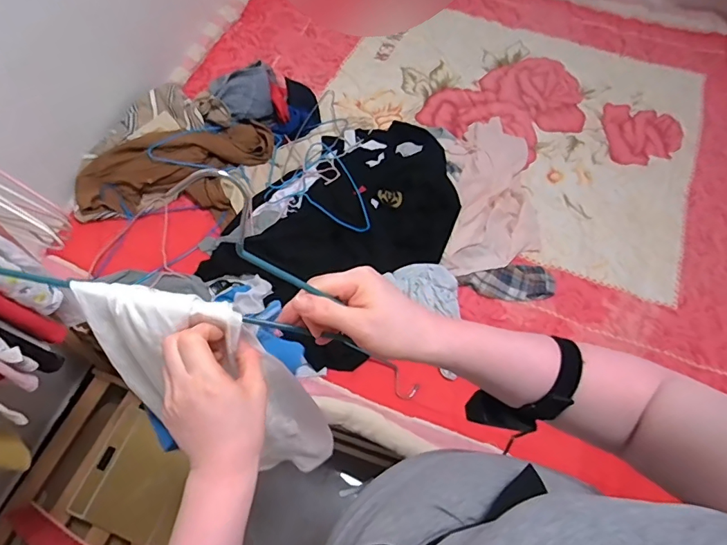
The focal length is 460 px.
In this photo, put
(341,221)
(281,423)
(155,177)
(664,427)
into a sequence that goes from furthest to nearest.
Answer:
(155,177)
(341,221)
(281,423)
(664,427)

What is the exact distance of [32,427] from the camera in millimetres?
1385

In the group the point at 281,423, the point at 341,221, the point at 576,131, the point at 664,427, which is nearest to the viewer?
the point at 664,427

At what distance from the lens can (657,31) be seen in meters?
1.640

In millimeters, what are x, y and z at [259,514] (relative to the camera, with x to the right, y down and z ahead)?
(-300, 699, 1341)

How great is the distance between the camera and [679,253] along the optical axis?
1223mm

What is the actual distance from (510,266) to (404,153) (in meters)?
0.415

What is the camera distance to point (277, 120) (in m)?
1.354

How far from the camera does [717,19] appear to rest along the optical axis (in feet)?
5.385

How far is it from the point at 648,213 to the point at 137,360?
1.324 metres

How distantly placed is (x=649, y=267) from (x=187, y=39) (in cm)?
149.0

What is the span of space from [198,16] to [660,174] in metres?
1.486

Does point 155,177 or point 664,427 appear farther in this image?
point 155,177

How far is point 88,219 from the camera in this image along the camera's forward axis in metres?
1.140

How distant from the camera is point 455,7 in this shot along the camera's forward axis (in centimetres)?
172.7

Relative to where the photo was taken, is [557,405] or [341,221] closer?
[557,405]

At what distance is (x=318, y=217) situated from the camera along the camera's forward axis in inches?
43.65

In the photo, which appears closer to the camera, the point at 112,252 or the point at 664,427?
the point at 664,427

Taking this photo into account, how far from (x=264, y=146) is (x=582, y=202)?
2.940 feet

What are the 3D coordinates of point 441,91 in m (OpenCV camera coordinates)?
(0.254, -0.591, 1.499)

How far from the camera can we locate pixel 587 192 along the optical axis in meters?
1.306

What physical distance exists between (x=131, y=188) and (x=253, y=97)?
402 millimetres

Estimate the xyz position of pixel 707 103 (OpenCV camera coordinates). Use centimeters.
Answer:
(109.6, -54.0, 147.6)
